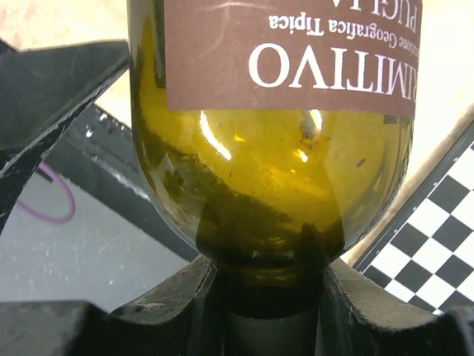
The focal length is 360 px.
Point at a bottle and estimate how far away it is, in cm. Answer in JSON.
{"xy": [273, 78], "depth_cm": 6.9}
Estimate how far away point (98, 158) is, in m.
0.479
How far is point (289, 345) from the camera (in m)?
0.102
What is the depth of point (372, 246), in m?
0.462
